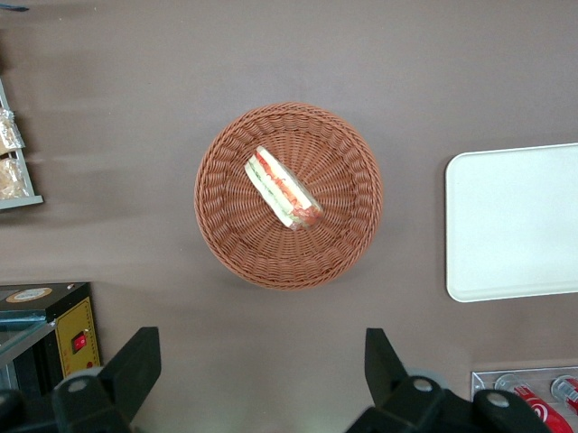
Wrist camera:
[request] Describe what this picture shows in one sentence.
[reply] A wrapped sandwich lies in a round brown wicker basket on a grey surface, with a white tray, red drink cans, packaged food and a black and yellow appliance around it, and black gripper fingers at the bottom edge.
[request] From the camera's point of view, is the spot at pixel x=219, y=409 or the spot at pixel x=214, y=237 farther away?
[reply] spot at pixel x=219, y=409
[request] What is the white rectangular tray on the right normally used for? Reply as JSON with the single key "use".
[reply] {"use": "holding or carrying items such as food"}
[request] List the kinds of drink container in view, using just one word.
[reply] Cans
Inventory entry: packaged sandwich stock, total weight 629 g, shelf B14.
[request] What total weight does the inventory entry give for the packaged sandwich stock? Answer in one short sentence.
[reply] The total weight is 629 g.
